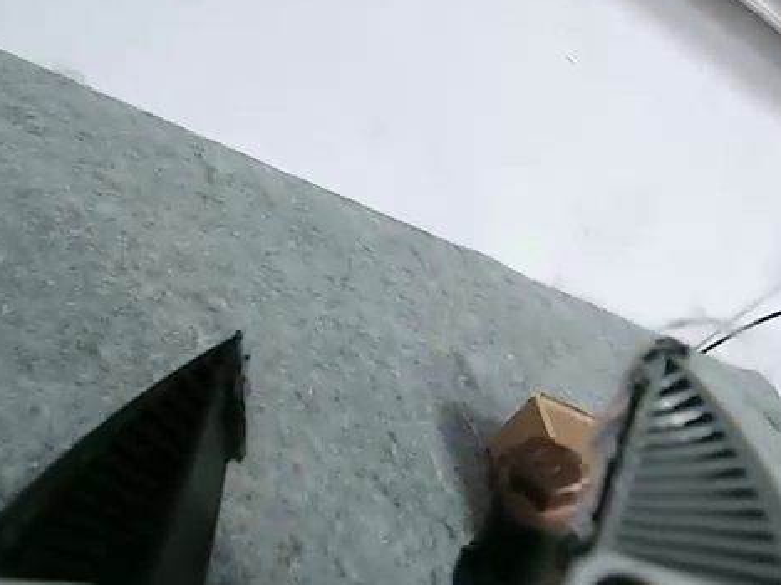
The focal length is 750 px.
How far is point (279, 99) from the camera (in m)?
0.492
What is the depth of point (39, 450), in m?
0.249
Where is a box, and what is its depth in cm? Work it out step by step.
Location: (545, 416)
Edge pixels: (503, 424), (591, 430)
Apparent size = √((591 - 503)² + (430 - 424)²) = 88 px
Actual size ≈ 4.3 cm
Depth = focal length · actual size / apparent size = 750 · 4.3 / 88 = 36.6 cm
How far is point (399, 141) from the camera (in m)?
0.527
